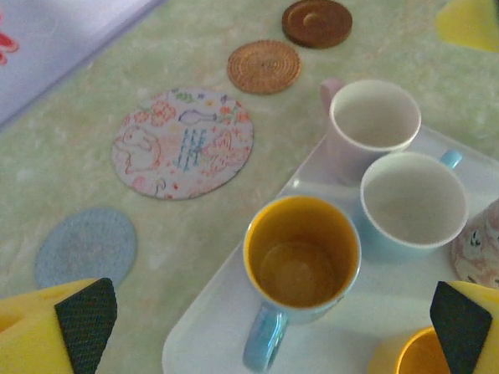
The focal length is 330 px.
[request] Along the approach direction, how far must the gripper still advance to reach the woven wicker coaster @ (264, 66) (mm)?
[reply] ~421 millimetres
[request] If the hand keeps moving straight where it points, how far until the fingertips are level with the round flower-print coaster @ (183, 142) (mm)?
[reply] ~317 millimetres
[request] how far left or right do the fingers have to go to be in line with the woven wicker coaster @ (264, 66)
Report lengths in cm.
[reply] 1.5 centimetres to the left
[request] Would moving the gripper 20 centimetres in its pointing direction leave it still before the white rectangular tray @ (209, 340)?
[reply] no
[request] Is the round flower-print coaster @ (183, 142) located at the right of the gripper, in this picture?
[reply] no
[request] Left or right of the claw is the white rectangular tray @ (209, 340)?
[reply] left
